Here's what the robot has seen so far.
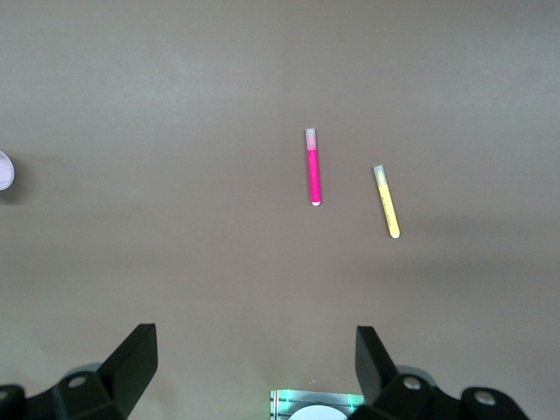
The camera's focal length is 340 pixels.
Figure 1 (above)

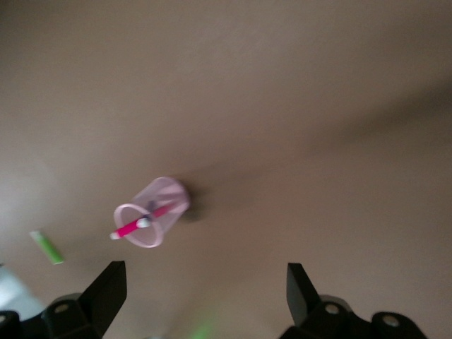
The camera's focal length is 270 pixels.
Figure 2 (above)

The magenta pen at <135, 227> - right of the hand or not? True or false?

False.

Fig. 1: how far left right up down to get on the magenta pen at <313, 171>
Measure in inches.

2.7 inches to the right and 3.1 inches up, then it's aligned.

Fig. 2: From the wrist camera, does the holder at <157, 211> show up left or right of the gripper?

Left.

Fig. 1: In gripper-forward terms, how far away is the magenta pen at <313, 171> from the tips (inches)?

That'd be 17.1 inches.

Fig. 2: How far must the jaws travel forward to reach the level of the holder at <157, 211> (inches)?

The holder at <157, 211>: 11.5 inches.

